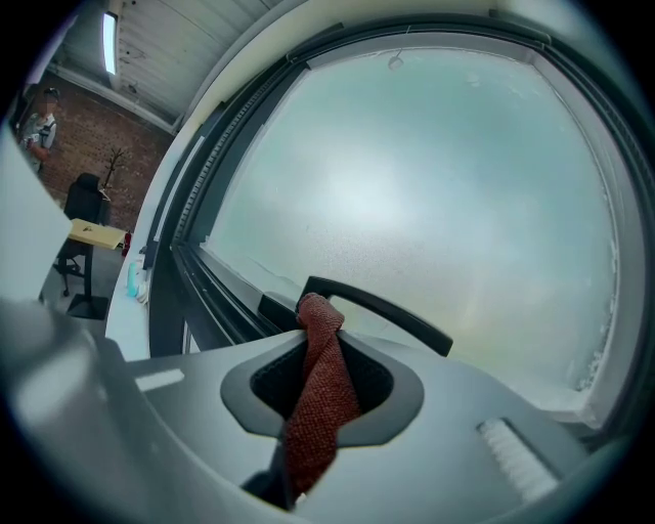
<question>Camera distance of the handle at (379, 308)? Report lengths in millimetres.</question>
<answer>105 millimetres</answer>
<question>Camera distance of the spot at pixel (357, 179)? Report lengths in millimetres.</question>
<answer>185 millimetres</answer>
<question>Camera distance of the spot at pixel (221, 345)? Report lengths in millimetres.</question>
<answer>118 millimetres</answer>
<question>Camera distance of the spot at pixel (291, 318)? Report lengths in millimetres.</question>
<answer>138 millimetres</answer>
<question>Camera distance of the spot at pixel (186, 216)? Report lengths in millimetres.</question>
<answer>308 millimetres</answer>
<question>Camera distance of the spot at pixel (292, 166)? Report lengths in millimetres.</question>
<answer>253 millimetres</answer>
